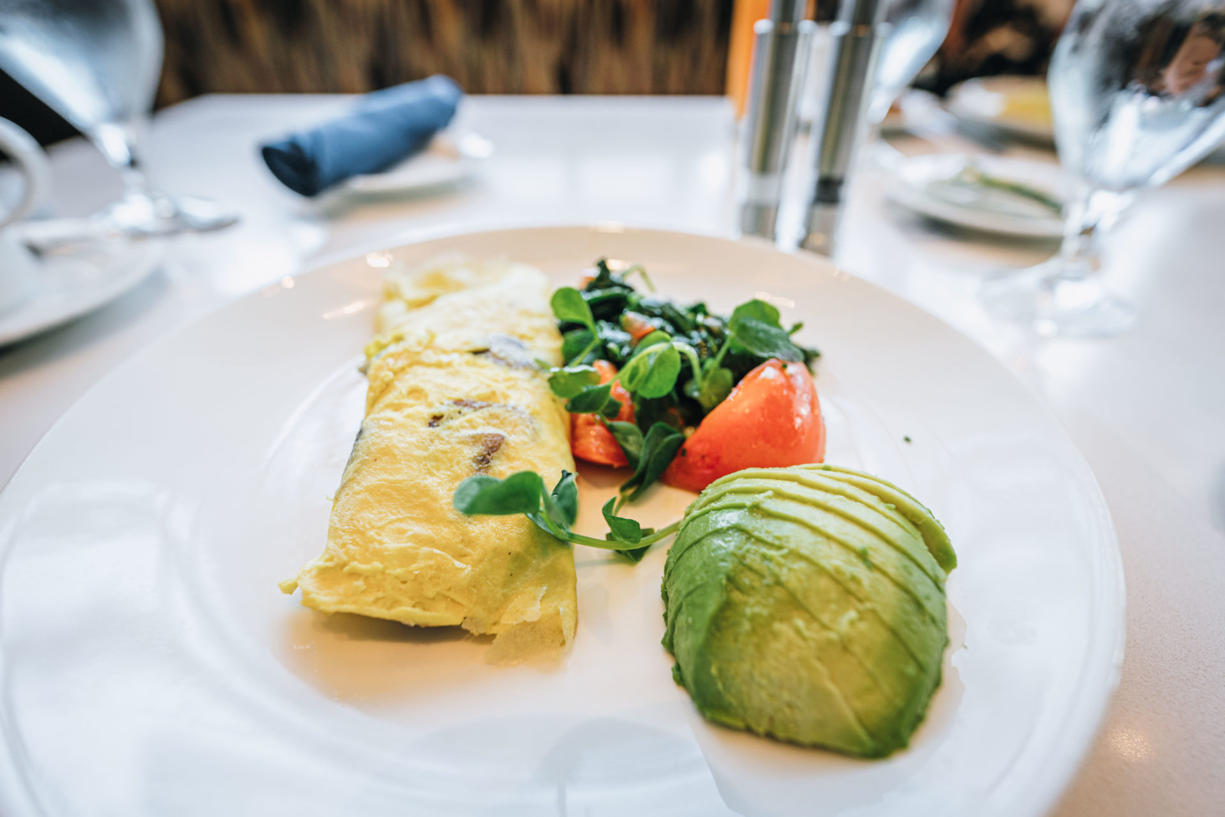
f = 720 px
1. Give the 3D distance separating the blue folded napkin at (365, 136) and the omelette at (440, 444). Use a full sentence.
The vector from the blue folded napkin at (365, 136) to the omelette at (440, 444) has a length of 286 millimetres.
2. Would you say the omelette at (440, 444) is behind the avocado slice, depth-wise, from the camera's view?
yes
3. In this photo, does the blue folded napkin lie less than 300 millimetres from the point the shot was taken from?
no
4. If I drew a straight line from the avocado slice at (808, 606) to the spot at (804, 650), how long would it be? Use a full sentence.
A straight line from the avocado slice at (808, 606) to the spot at (804, 650) would be 10 millimetres long.
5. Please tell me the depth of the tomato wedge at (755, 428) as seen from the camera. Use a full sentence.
The distance between the camera and the tomato wedge at (755, 428) comes out to 234 millimetres.
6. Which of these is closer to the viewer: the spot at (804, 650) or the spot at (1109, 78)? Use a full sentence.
Comparing the spot at (804, 650) and the spot at (1109, 78), the smaller distance from the camera belongs to the spot at (804, 650).
